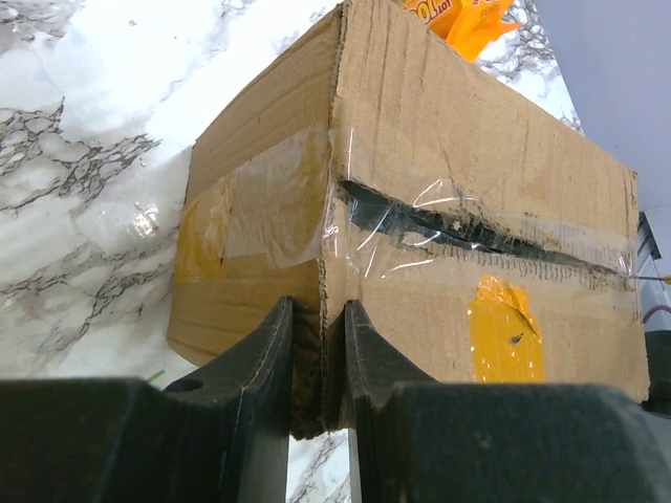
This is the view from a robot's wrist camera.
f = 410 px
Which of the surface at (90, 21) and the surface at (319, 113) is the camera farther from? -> the surface at (90, 21)
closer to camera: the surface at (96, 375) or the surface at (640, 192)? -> the surface at (96, 375)
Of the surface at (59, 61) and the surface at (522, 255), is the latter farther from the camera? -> no
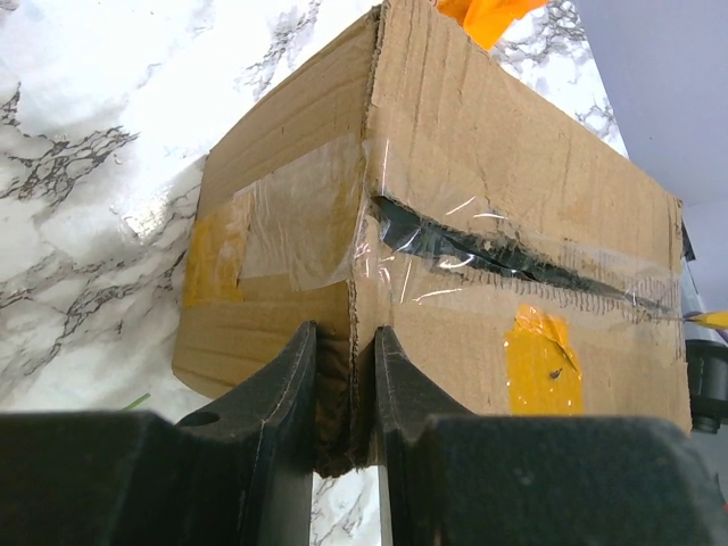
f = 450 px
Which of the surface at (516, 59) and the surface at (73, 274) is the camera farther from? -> the surface at (516, 59)
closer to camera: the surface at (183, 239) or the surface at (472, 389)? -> the surface at (472, 389)
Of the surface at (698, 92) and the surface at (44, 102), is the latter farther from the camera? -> no
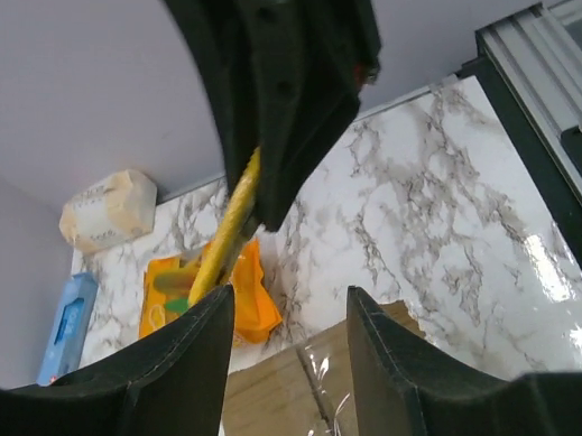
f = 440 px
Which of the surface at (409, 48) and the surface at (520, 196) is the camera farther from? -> the surface at (409, 48)
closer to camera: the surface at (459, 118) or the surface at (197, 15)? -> the surface at (197, 15)
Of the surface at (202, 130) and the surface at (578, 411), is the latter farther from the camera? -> no
